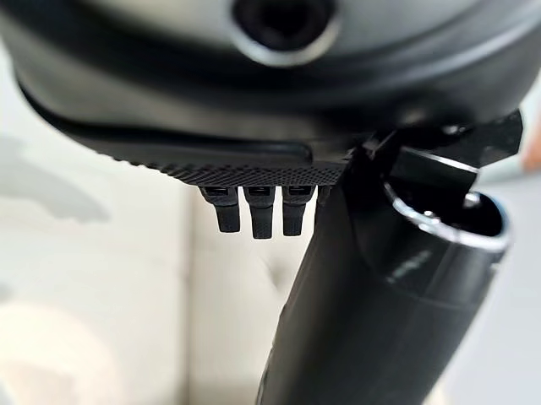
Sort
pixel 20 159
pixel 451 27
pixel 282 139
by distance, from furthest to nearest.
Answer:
1. pixel 20 159
2. pixel 282 139
3. pixel 451 27

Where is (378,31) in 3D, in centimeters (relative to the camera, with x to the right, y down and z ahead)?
(1.6, -3.1, 4.4)

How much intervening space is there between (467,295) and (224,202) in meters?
0.115

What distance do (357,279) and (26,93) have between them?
0.283ft

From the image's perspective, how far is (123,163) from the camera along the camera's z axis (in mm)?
367

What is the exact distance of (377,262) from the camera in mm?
61

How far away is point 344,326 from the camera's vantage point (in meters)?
0.071

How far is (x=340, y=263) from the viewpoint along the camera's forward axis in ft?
0.227

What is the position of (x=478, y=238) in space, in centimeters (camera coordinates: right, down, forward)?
(4.3, 0.6, 5.7)

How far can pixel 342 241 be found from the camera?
0.068 meters

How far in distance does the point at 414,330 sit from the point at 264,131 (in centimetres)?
6.1

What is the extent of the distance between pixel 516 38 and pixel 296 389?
0.104m

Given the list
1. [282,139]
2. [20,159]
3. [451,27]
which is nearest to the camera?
[451,27]

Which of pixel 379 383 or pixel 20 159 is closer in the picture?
pixel 379 383

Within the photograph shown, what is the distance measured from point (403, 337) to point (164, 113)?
3.08 inches

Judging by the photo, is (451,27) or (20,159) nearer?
(451,27)

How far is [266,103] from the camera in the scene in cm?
5.4

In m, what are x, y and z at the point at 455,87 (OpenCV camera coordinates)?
(0.033, -0.024, 0.049)

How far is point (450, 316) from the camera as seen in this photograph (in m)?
0.063

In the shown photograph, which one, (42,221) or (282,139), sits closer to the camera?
(282,139)

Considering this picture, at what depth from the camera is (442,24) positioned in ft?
0.139

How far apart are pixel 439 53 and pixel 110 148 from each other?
0.073 meters

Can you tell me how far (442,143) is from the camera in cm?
5.8
